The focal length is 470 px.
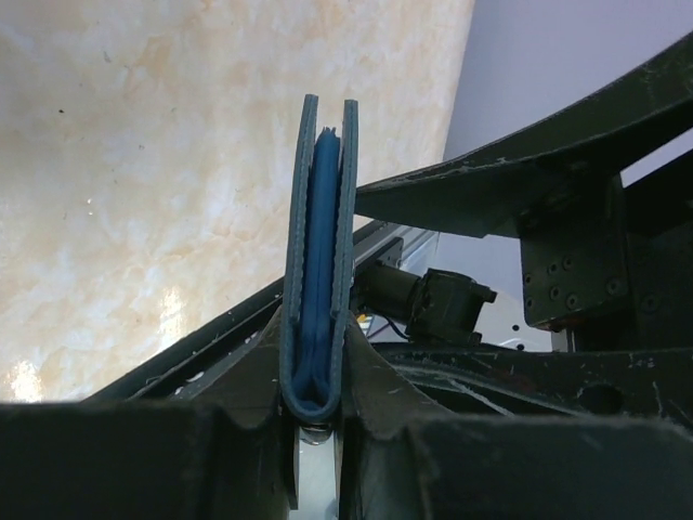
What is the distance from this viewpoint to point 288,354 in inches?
3.42

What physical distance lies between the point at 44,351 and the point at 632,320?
249 millimetres

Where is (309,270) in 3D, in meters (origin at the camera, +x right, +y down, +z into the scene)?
(-0.008, 0.002, 0.096)

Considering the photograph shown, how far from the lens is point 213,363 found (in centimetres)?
35.8

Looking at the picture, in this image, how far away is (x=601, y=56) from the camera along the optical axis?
0.65 meters

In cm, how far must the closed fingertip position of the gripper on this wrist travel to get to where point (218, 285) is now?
19.9

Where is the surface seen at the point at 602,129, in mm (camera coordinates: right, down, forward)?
(73, -38, 138)

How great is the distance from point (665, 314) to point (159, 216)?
0.24m

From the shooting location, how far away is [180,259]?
28.8cm

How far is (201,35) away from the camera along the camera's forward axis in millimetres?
249

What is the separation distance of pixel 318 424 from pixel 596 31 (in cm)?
73.5

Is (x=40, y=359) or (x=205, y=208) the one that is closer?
(x=40, y=359)

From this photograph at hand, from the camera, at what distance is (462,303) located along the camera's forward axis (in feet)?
1.16

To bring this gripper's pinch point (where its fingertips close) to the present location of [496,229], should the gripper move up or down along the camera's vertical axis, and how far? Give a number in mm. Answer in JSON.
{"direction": "up", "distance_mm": 32}

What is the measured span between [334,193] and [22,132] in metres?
0.15

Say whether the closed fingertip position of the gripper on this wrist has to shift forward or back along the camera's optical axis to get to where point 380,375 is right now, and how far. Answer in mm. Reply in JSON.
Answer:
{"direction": "back", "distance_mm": 58}

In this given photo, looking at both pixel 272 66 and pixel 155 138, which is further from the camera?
pixel 272 66

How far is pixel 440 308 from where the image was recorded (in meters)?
0.35

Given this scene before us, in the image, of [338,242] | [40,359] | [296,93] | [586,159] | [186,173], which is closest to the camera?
[338,242]

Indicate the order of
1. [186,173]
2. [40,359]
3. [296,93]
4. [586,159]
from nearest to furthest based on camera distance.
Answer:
[586,159] → [40,359] → [186,173] → [296,93]

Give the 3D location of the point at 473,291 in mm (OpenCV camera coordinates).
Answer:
(96, 24, 364)

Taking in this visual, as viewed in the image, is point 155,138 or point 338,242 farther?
point 155,138

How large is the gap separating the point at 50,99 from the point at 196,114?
86 mm

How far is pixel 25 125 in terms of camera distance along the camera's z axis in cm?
18.2

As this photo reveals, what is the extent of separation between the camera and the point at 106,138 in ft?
0.71

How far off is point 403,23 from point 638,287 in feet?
1.34

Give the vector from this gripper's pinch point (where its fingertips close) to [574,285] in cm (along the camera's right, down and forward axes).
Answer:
(8.8, -1.1, 1.6)
